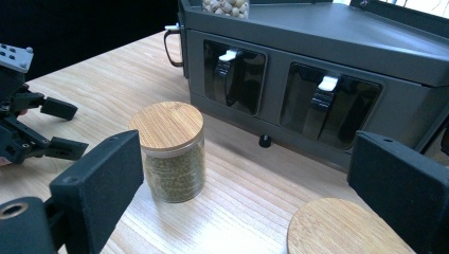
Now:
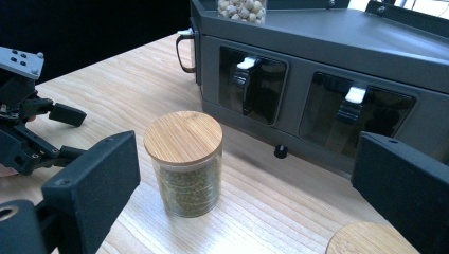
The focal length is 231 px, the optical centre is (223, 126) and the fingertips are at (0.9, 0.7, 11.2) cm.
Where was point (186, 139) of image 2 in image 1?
[168, 127]
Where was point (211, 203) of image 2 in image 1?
[195, 189]
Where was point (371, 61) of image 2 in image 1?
[343, 52]
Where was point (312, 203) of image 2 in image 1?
[293, 189]
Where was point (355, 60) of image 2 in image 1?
[329, 51]
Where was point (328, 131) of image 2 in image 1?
[304, 119]
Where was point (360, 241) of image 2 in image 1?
[321, 214]
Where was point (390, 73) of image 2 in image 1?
[361, 63]
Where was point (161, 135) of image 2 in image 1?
[145, 124]
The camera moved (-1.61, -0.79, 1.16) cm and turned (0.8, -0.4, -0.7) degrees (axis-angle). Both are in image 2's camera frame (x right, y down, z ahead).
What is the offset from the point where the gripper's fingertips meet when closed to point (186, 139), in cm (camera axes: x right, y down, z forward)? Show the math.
In image 1: (168, 127)
Lens distortion: small
Without the rotation = (168, 127) rotated by (-0.8, 0.4, 0.7) degrees = (170, 130)
Shift in x = 170 - 186 = -16 px
Pixels from centre = 170 - 223 = -53 px
Depth = (focal length * move right - pixels from centre * move ahead) / shift = (231 * (-1.61) - (-53) * 1.16) / (-16) = (-371.91 - (-61.48)) / (-16) = -310.43 / (-16) = 19.4 cm
Right of the camera = (x - centre x) * depth / focal length = (186 - 223) * 19.4 / 231 = -3.1 cm
Down from the camera = (y - centre y) * depth / focal length = (139 - 126) * 19.4 / 231 = 1.1 cm
From the fingertips = (right, down, depth) - fingertips = (-3.1, 1.1, 19.4) - (0.9, 0.7, 11.2) = (-4.0, 0.4, 8.2) cm
Would the fingertips close on that exact spot? no
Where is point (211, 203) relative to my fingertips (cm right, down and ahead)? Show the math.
In image 1: (195, 189)
Lens distortion: small
Without the rotation = (195, 189) rotated by (-0.8, 0.4, 0.7) degrees = (196, 192)
Shift in x = 196 - 211 = -15 px
Pixels from centre = 196 - 223 = -27 px
Depth = (focal length * move right - pixels from centre * move ahead) / shift = (231 * (-1.61) - (-27) * 1.16) / (-15) = (-371.91 - (-31.32)) / (-15) = -340.59 / (-15) = 22.7 cm
Right of the camera = (x - centre x) * depth / focal length = (211 - 223) * 22.7 / 231 = -1.2 cm
Down from the camera = (y - centre y) * depth / focal length = (203 - 126) * 22.7 / 231 = 7.6 cm
From the fingertips = (right, down, depth) - fingertips = (-1.2, 7.6, 22.7) - (0.9, 0.7, 11.2) = (-2.1, 6.9, 11.5) cm
Would the fingertips close on that exact spot? no
